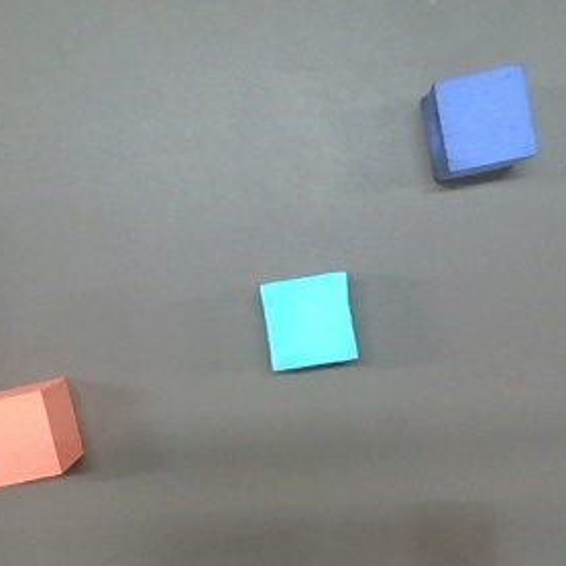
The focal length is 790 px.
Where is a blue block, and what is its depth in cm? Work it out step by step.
Pixel: (479, 125)
Edges: (429, 135), (530, 112)
Span in the image = sqrt((530 - 429)^2 + (135 - 112)^2) = 104 px
Actual span: about 6.6 cm
Distance = focal length * actual span / span in the image = 790 * 6.6 / 104 = 50.1 cm
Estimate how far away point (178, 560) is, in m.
0.629
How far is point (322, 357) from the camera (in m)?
0.540
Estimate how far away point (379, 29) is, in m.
0.560
